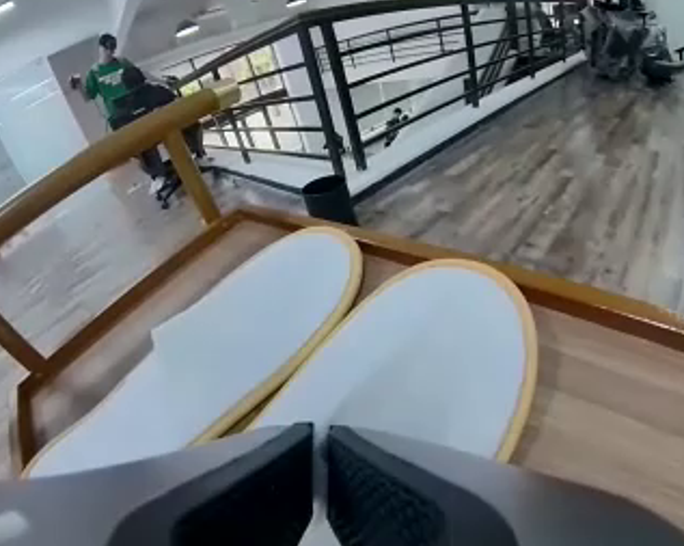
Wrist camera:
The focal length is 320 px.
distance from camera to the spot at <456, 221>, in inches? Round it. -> Roughly 56 inches.
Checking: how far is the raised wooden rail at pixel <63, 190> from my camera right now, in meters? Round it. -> Roughly 0.22 meters.
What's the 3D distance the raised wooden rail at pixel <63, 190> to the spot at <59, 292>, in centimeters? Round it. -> Roughly 252 centimeters.
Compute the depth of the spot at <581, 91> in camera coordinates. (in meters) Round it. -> Roughly 2.64 meters.
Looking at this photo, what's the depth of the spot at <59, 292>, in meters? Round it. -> Roughly 1.92 meters.
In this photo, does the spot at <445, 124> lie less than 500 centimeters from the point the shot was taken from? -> Yes.
